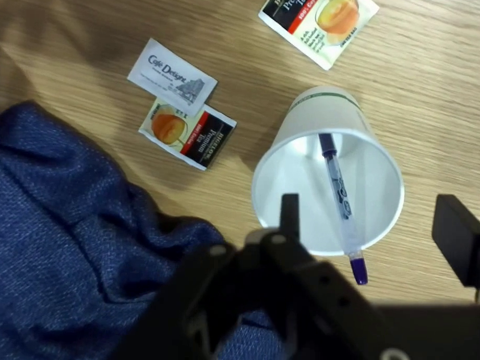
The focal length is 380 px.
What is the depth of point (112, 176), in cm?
32.2
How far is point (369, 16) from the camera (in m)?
0.264
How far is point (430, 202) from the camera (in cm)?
34.2
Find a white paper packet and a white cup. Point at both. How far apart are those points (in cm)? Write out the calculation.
White paper packet: pixel (162, 73), depth ~ 28.5 cm
White cup: pixel (324, 111), depth ~ 22.3 cm
Offset across the image ~ 12.3 cm
Depth offset = 28.5 - 22.3 = 6.2 cm
Distance = sqrt(offset across the image**2 + depth offset**2) = sqrt(12.3**2 + 6.2**2) = 13.8 cm
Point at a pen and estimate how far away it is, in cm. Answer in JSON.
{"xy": [349, 240], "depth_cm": 23.7}
